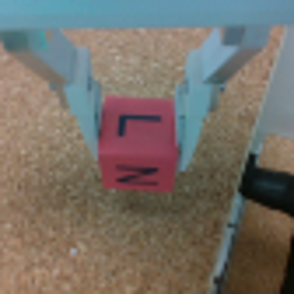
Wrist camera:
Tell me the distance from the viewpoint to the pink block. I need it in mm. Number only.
173
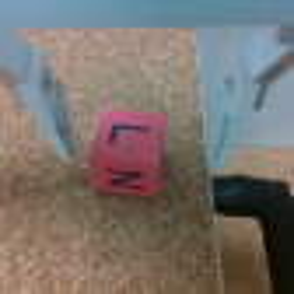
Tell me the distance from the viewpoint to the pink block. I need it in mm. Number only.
183
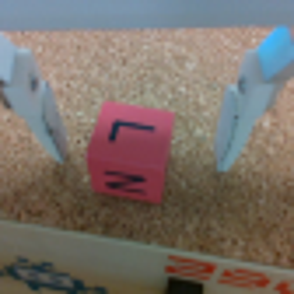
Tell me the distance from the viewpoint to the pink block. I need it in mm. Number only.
164
